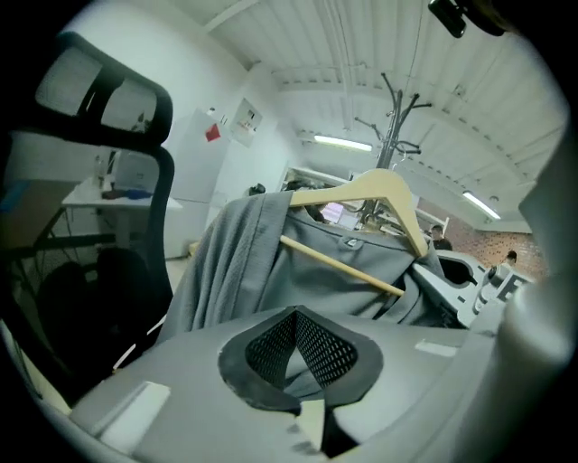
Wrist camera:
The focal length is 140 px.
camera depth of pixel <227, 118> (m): 1.306
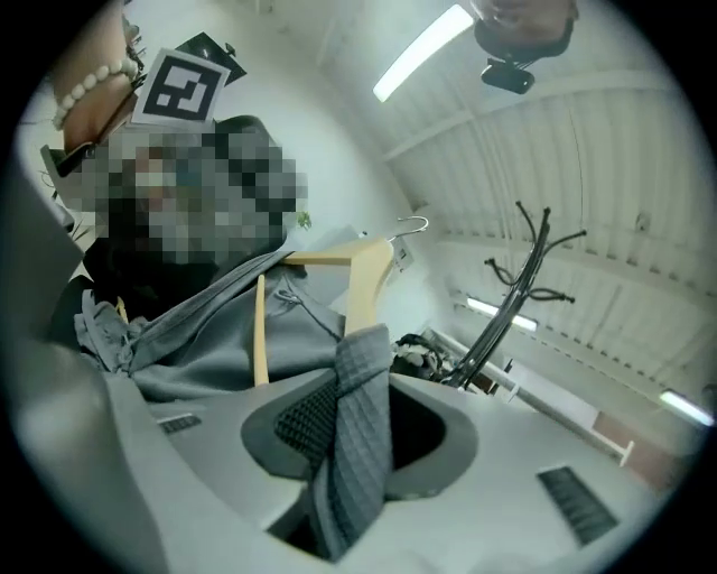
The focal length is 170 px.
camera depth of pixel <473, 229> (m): 2.010
